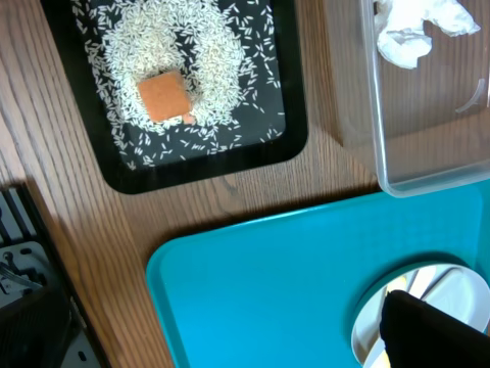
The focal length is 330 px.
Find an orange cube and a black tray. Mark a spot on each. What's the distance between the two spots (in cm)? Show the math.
Orange cube: pixel (161, 90), depth ≈ 28.1 cm
Black tray: pixel (133, 182), depth ≈ 32.5 cm
Gap across the image ≈ 8.6 cm
Depth gap = 32.5 - 28.1 = 4.4 cm
Straight-line distance = sqrt(gap across the image^2 + depth gap^2) = sqrt(8.6^2 + 4.4^2) = 9.7 cm
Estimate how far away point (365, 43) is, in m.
0.22
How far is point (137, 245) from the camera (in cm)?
36.3
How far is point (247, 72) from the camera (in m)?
0.31
